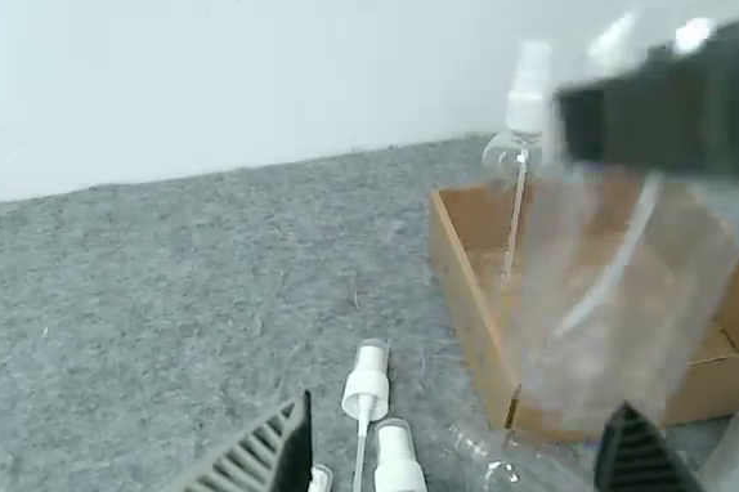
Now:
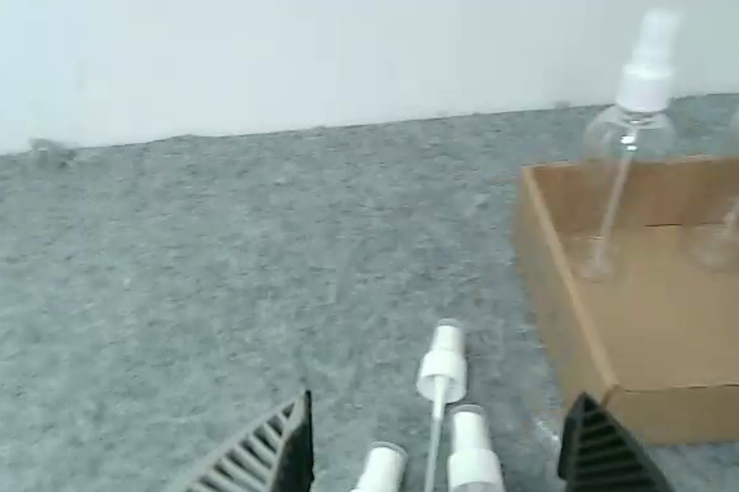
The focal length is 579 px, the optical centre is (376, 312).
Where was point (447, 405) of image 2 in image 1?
[371, 422]
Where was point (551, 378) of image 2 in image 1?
[471, 387]
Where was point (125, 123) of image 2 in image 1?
[43, 176]
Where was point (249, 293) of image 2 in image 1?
[174, 332]
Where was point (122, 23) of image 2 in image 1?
[34, 80]
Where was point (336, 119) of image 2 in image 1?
[257, 160]
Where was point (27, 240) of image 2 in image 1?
out of view
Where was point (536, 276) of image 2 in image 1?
[450, 292]
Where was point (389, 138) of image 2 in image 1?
[308, 174]
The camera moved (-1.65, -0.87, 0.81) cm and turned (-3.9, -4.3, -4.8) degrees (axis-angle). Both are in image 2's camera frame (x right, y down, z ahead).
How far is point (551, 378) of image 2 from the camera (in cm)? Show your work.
Match in image 1: (471, 387)
Lens distortion: small
Without the rotation = (471, 387) rotated by (3.9, 4.3, 4.8) degrees = (510, 358)
Disparity in x = 510 - 551 = -41 px
Pixels from centre = 510 - 376 = 134 px
Depth = (focal length * move right - pixels from centre * move ahead) / disparity = (579 * (-1.65) - 134 * 0.81) / (-41) = (-955.35 - 108.54) / (-41) = -1063.89 / (-41) = 25.9 cm
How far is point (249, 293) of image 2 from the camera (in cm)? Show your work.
Match in image 1: (174, 332)
Lens distortion: small
Without the rotation = (174, 332) rotated by (3.9, 4.3, 4.8) degrees = (222, 278)
Disparity in x = 222 - 249 = -27 px
Pixels from centre = 222 - 376 = -154 px
Depth = (focal length * move right - pixels from centre * move ahead) / disparity = (579 * (-1.65) - (-154) * 0.81) / (-27) = (-955.35 - (-124.74)) / (-27) = -830.61 / (-27) = 30.8 cm
